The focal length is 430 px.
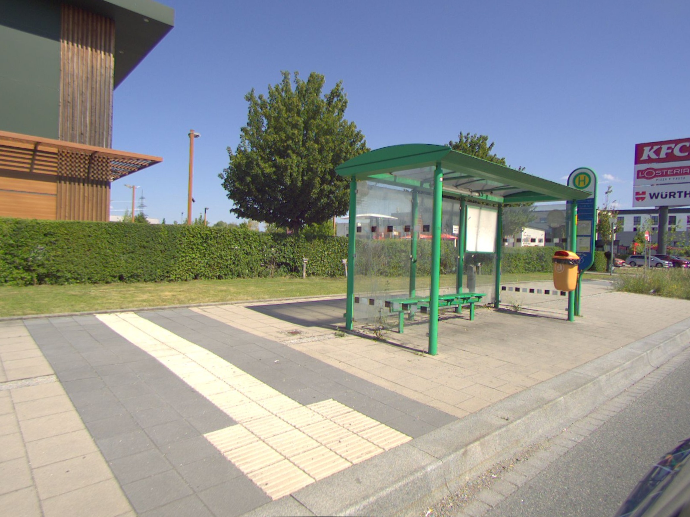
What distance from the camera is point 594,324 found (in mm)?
8022

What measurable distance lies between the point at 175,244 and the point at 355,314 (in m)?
6.03

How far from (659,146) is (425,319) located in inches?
3348

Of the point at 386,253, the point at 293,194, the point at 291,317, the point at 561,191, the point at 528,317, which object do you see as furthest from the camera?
the point at 386,253

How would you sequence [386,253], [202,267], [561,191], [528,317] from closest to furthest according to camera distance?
[561,191] < [528,317] < [202,267] < [386,253]

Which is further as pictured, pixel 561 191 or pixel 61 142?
pixel 61 142

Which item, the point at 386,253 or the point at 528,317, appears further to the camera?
the point at 386,253

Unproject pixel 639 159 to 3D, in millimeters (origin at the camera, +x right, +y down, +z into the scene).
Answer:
(49728, -16248, 74935)

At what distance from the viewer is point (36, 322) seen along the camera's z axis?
18.7ft

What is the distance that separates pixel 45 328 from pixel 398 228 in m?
4.79

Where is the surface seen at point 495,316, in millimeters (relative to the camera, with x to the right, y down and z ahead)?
(2793, 1053, 8166)

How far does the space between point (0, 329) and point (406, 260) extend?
14.2m

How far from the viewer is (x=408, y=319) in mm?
7402

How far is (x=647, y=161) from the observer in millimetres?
74330

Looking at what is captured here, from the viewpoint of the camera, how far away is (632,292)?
1431 centimetres

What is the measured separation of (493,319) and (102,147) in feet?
43.8

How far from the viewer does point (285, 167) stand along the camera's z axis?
12.1 m

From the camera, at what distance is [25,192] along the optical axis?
531 inches

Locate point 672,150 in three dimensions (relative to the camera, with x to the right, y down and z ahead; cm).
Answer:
(5297, -1697, 7211)

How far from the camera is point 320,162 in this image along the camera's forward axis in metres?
11.6

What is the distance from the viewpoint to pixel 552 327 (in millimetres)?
7388

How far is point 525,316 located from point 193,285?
7.21 m
